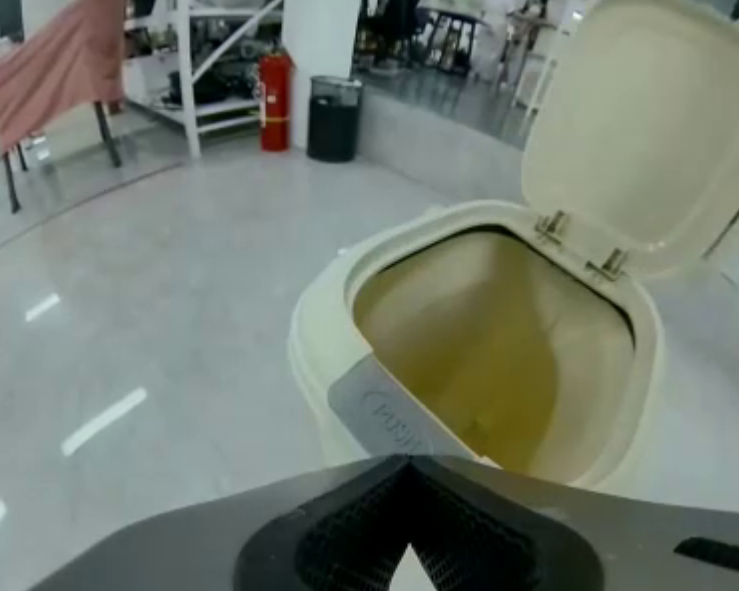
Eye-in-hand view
> Give me the range from the camera to the surface at (x=162, y=66).
The depth is 137.1 cm.
> Give me the range from the camera to the surface at (x=202, y=66).
The depth is 98.4 cm.
> Give me the range from the camera to the surface at (x=336, y=162).
The depth is 126.7 cm.
> Give me the range from the camera to the surface at (x=244, y=286).
The depth is 69.4 cm.
> Give me the range from the camera to the surface at (x=530, y=98).
The depth is 175.1 cm.
> Give me the range from the camera to the surface at (x=278, y=208).
The depth is 95.0 cm.
> What's the distance from my viewpoint to the surface at (x=184, y=96)?
Maybe 101.7 cm.
> What's the straight distance from the surface at (x=184, y=96) over to the surface at (x=278, y=208)?
I get 69.8 cm.
